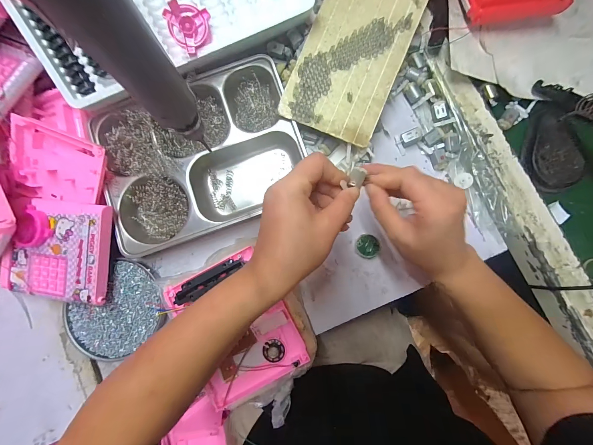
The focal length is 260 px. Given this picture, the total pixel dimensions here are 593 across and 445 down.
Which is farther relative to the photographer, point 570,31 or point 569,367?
point 570,31

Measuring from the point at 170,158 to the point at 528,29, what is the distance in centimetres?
55.7

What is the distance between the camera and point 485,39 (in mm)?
373

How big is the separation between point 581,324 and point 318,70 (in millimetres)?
484

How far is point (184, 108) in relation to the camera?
0.607ft

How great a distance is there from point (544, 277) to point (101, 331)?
61.3cm

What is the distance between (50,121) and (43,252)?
199 millimetres

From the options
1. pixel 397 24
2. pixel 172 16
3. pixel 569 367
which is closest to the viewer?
pixel 569 367

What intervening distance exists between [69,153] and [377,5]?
47.9 centimetres

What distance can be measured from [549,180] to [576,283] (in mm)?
141

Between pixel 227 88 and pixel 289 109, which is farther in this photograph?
pixel 227 88

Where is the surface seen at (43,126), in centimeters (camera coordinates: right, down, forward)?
(-33.4, -12.6, 33.7)

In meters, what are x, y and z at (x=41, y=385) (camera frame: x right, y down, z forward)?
(-0.361, 0.230, 0.363)

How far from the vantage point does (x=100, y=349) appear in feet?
1.14

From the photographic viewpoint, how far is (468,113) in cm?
36.6

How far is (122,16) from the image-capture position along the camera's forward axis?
0.420ft

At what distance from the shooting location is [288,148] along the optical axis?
367 mm

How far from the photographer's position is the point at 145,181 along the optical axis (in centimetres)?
36.0

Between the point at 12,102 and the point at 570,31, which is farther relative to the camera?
the point at 570,31

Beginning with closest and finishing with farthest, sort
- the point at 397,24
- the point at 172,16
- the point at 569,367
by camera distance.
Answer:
the point at 569,367 → the point at 172,16 → the point at 397,24

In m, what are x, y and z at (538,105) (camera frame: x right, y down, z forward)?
(0.345, -0.167, 0.365)

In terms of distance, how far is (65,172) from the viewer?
356 mm

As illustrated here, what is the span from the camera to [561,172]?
1.154ft
